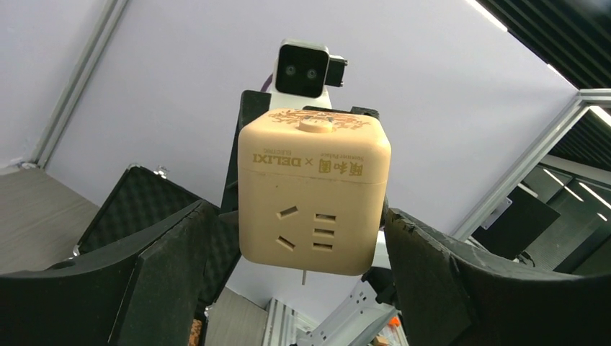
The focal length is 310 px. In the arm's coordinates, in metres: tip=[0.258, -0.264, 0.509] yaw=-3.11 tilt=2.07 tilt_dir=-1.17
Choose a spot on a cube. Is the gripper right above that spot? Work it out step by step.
Cube: at (313, 194)
Spot straight below the gripper: (298, 212)
Gap right in the image ≈ -0.006 m (as if seen from straight overhead; perspective puts the point's pixel right of the landing spot)
Gap up in the image ≈ -0.032 m (as if seen from straight overhead; perspective puts the point's pixel above the landing spot)
Image right, in the arm's axes = (cos(yaw), sin(yaw)) = (cos(-3.11), sin(-3.11)) = (-1.000, -0.032)
Image up, in the arm's axes = (-sin(yaw), cos(yaw)) = (0.032, -1.000)
Move = gap right * image right + gap up * image up = -0.006 * (-1.000, -0.032) + (-0.032) * (0.032, -1.000) = (0.005, 0.032) m
New position = tip + move = (0.258, -0.264) + (0.005, 0.032) = (0.263, -0.232) m
Distance to move = sqrt(0.005^2 + 0.032^2) = 0.032 m
Lined up (within 0.02 m)? 0.032 >= 0.02, so no
